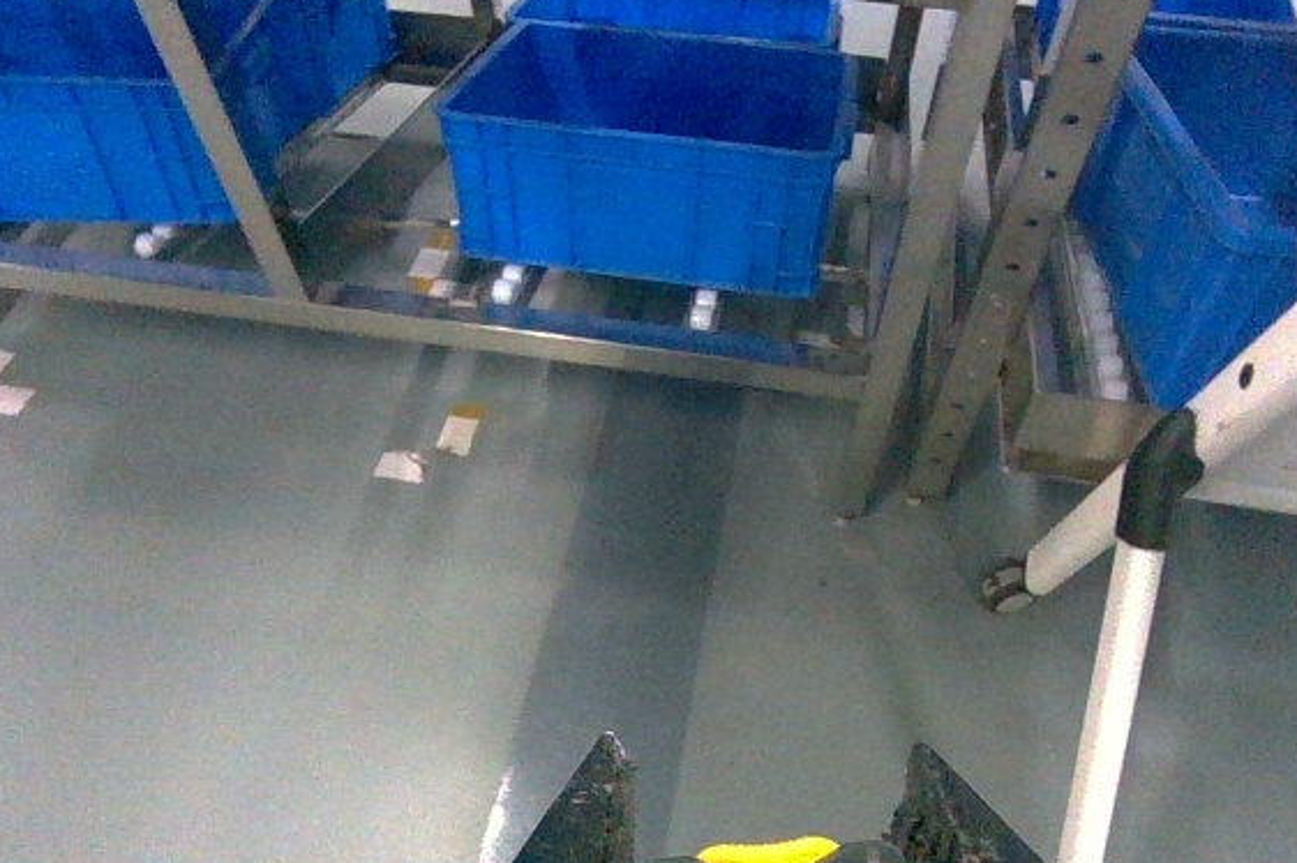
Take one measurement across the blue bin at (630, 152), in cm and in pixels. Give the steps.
Physical span: about 40.9 cm
Edges: (443, 131), (833, 176)
Apparent span = sqrt((833 - 443)^2 + (176 - 131)^2) = 393 px
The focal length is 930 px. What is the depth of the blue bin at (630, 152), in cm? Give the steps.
Distance from the camera = focal length * physical span / apparent span = 930 * 40.9 / 393 = 96.8 cm
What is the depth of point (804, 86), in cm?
115.0
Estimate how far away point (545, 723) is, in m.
1.026
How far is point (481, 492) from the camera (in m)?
1.217
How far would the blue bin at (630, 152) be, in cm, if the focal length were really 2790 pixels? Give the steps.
Distance from the camera = focal length * physical span / apparent span = 2790 * 40.9 / 393 = 290.4 cm
